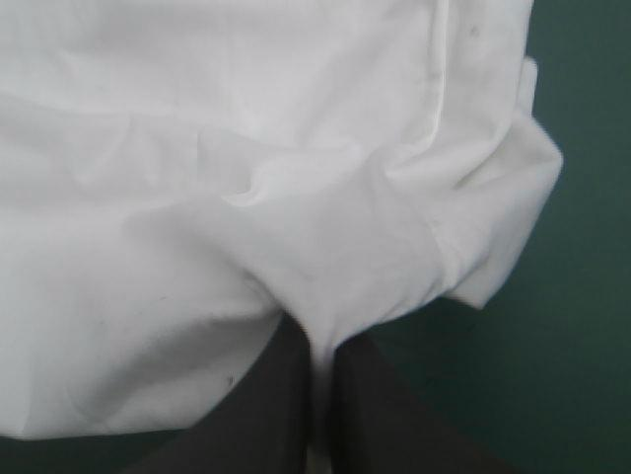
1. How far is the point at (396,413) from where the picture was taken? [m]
0.075
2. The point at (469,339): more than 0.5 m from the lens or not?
No.
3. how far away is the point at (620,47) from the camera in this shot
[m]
0.221
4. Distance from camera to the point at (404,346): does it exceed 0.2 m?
Yes.
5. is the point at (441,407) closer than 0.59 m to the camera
Yes.
